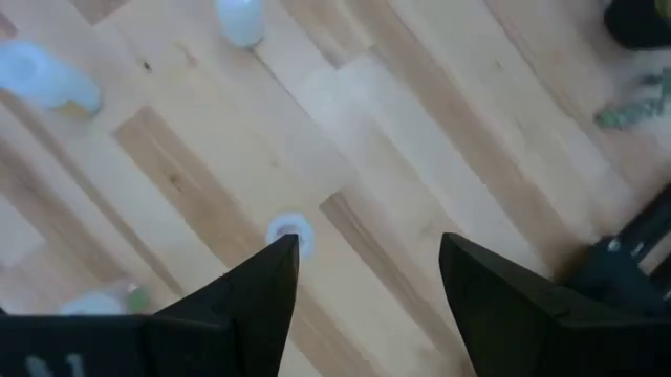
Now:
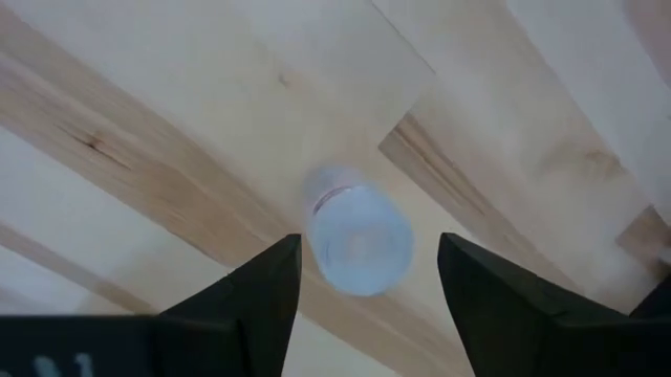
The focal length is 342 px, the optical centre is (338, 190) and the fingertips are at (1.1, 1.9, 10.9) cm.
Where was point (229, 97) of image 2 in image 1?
[246, 169]
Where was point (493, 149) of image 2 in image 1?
[390, 221]
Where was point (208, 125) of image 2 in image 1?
[233, 181]
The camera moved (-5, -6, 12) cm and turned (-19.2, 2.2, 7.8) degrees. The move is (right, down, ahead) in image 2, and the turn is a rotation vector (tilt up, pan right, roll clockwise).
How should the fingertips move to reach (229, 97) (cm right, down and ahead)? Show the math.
Match in image 1: (246, 169)
Lens distortion: small
Without the rotation = (246, 169) rotated by (19.2, -2.2, -7.8) degrees = (214, 62)
Shift in y = 62 - 97 = -35 px
Pixels from centre = 62 - 190 = -128 px
Depth = (focal length * move down - pixels from centre * move ahead) / shift = (342 * (-6) - (-128) * 12) / (-35) = (-2052 - (-1536)) / (-35) = -516 / (-35) = 14.7 cm
Right of the camera = (x - centre x) * depth / focal length = (229 - 338) * 14.7 / 342 = -4.7 cm
Down from the camera = (y - centre y) * depth / focal length = (97 - 190) * 14.7 / 342 = -4.0 cm
From the fingertips = (right, down, depth) - fingertips = (-4.7, -4.0, 14.7) - (1.1, 1.9, 10.9) = (-5.8, -5.9, 3.8) cm
Between the fingers? no
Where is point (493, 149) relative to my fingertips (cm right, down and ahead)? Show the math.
Match in image 1: (390, 221)
Lens distortion: small
Without the rotation = (390, 221) rotated by (19.2, -2.2, -7.8) degrees = (374, 98)
Shift in x = 374 - 493 = -119 px
Pixels from centre = 374 - 338 = 36 px
Depth = (focal length * move right - pixels from centre * move ahead) / shift = (342 * (-5) - 36 * 12) / (-119) = (-1710 - 432) / (-119) = -2142 / (-119) = 18.0 cm
Right of the camera = (x - centre x) * depth / focal length = (493 - 338) * 18.0 / 342 = 8.2 cm
Down from the camera = (y - centre y) * depth / focal length = (149 - 190) * 18.0 / 342 = -2.2 cm
From the fingertips = (right, down, depth) - fingertips = (8.2, -2.2, 18.0) - (1.1, 1.9, 10.9) = (7.1, -4.1, 7.1) cm
Between the fingers? no
